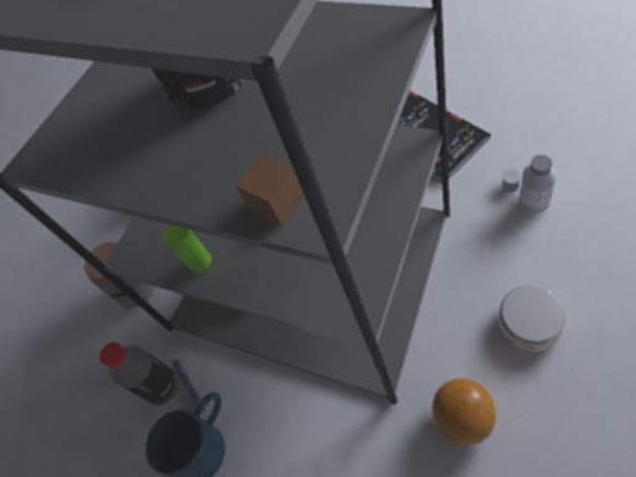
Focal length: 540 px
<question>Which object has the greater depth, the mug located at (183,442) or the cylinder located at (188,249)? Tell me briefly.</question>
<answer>Farther: the mug</answer>
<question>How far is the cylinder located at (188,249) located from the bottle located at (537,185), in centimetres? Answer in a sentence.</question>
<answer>The distance is about 50.7 cm.</answer>
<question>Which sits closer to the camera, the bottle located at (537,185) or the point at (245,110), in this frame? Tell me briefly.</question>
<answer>Should be the point at (245,110).</answer>
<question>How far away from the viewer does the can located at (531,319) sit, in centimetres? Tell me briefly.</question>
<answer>About 72.5 cm.</answer>
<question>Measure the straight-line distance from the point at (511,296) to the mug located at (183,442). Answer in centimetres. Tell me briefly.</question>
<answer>About 49.7 cm, straight-line.</answer>
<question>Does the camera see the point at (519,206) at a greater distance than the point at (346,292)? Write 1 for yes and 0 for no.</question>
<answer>1</answer>
